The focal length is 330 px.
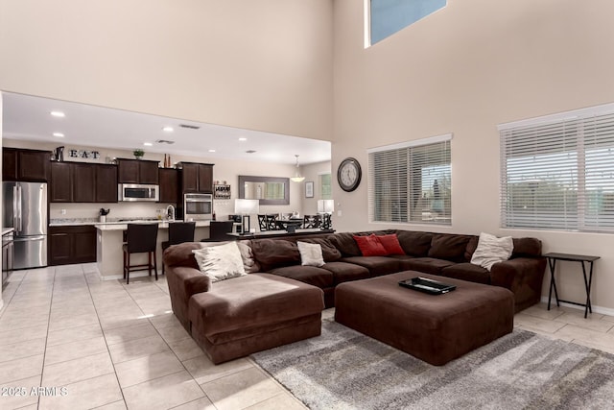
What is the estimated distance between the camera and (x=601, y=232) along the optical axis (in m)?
3.76

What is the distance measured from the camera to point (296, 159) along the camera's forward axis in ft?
32.9

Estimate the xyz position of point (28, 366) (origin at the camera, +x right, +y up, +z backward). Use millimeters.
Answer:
(-2160, -1249, -2580)

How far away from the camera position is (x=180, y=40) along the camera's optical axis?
5.30 m

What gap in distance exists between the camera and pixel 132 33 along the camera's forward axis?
16.1ft

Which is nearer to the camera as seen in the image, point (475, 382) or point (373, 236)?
point (475, 382)

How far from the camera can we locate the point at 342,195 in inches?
278

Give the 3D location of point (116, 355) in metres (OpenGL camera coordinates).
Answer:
(-1.58, -1.25, -2.76)

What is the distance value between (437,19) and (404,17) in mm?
793

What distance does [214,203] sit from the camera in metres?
9.55

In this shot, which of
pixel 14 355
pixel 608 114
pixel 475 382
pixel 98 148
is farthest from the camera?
pixel 98 148

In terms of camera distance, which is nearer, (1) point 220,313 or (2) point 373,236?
(1) point 220,313

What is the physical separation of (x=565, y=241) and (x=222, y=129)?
5.40 metres

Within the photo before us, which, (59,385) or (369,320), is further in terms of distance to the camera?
(369,320)

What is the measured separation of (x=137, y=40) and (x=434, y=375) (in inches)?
221

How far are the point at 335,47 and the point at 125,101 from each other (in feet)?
14.3

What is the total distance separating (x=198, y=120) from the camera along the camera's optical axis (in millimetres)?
5527

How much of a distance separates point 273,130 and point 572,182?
4.62m

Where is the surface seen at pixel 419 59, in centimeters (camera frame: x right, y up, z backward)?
(187, 242, -552)

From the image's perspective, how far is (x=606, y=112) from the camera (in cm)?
368

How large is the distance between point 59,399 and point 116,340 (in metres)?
0.96

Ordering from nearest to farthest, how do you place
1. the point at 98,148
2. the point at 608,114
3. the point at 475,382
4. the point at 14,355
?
the point at 475,382
the point at 14,355
the point at 608,114
the point at 98,148

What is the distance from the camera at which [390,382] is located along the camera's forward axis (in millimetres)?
2266
